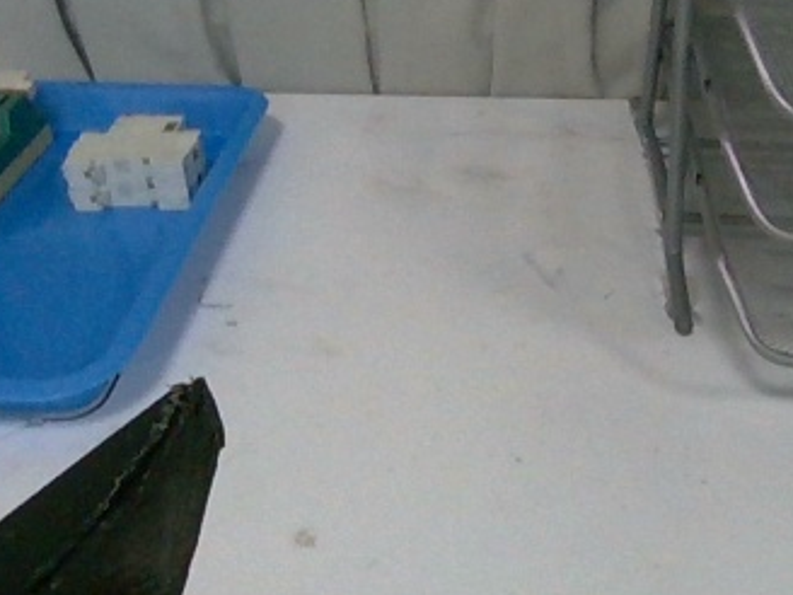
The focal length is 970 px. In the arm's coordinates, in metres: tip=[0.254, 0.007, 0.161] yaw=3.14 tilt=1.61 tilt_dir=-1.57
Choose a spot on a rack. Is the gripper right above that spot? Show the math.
Rack: pixel (682, 81)
Spot straight below the gripper: below the image
Error right in the image ≈ 0.087 m
Error up in the image ≈ 0.399 m
Image right, in the arm's axes = (cos(yaw), sin(yaw)) = (cos(3.14), sin(3.14)) = (-1.000, 0.002)
Image up, in the arm's axes = (-sin(yaw), cos(yaw)) = (-0.002, -1.000)
Move = error right × image right + error up × image up = 0.087 × (-1.000, 0.002) + 0.399 × (-0.002, -1.000) = (-0.088, -0.399) m
Goal = tip + move = (0.254, 0.007) + (-0.088, -0.399) = (0.166, -0.392) m
Distance to move = √((-0.088)² + (-0.399)²) = 0.409 m
Lined up (within 0.02 m)? 0.409 ≥ 0.02, so no
